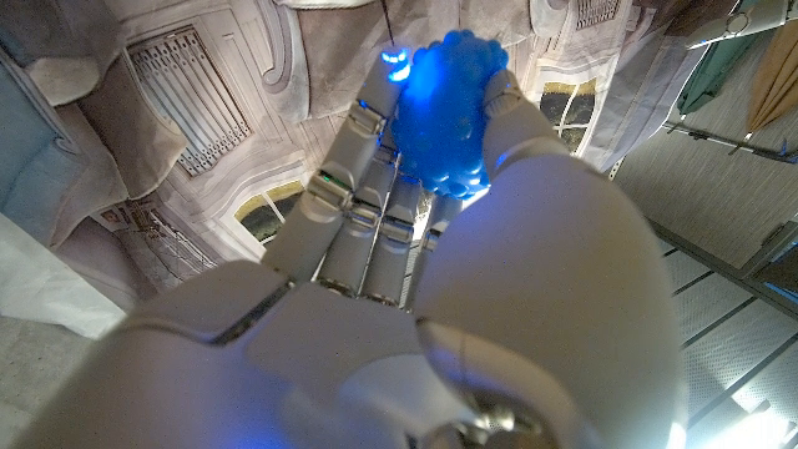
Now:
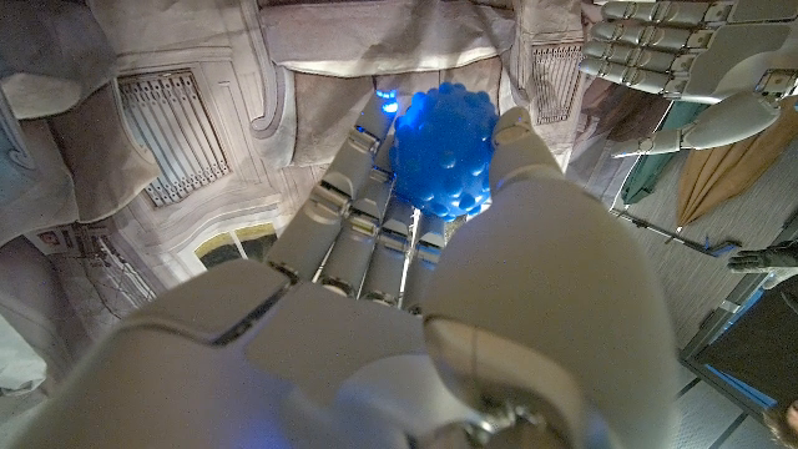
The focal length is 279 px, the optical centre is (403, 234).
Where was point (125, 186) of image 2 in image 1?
[160, 160]
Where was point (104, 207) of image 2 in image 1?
[147, 183]
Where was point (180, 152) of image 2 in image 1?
[201, 119]
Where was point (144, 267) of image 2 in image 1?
[193, 234]
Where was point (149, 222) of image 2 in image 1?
[188, 192]
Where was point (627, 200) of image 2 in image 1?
[684, 109]
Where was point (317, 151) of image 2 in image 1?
[333, 98]
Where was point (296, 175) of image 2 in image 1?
[315, 127]
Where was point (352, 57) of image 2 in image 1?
out of view
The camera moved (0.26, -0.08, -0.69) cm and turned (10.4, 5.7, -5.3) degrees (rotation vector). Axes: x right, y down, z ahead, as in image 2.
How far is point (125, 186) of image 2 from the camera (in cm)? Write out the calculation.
Match in image 1: (160, 160)
Lens distortion: small
Corrected for the turn = (160, 160) rotated by (-10.4, -5.7, 5.3) degrees = (124, 183)
Parallax in y = 183 - 186 = -3 px, too small to triangulate
Depth by eye ~ 45.2 cm
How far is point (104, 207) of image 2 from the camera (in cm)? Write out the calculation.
Match in image 1: (147, 183)
Lens distortion: small
Corrected for the turn = (147, 183) rotated by (-10.4, -5.7, 5.3) degrees = (103, 205)
Parallax in y = 205 - 207 = -2 px, too small to triangulate
Depth by eye ~ 46.5 cm
